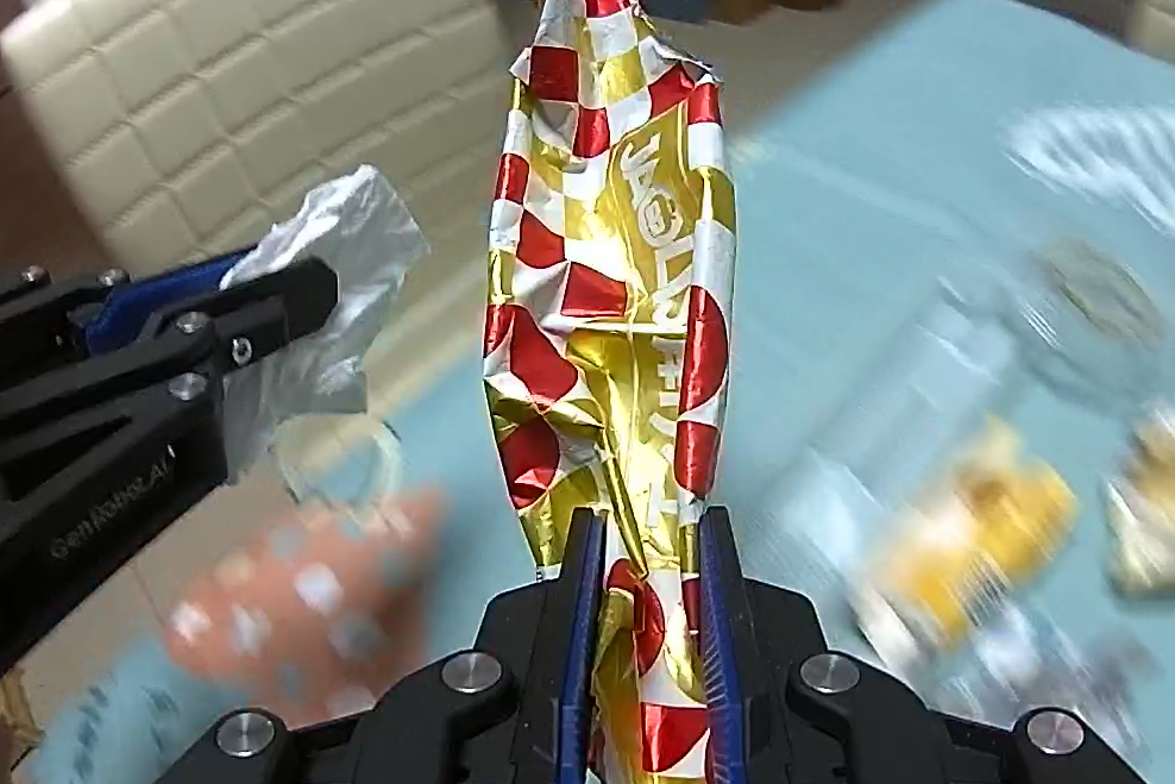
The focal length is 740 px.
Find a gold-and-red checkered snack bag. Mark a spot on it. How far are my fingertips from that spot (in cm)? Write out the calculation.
Where the fingertips would meet: pixel (651, 564), depth ≈ 12.9 cm
Gold-and-red checkered snack bag: pixel (620, 277), depth ≈ 14.3 cm
Ahead = object depth - fingertip depth = 14.3 - 12.9 = 1.4 cm
Right of the fingertips ≈ -0.6 cm
Down from the fingertips ≈ -5.3 cm
Distance = √(ahead² + right² + down²) = √(1.4² + (-0.6)² + (-5.3)²) = 5.5 cm
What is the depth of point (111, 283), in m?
0.14
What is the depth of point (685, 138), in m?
0.14
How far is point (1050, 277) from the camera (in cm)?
30.2
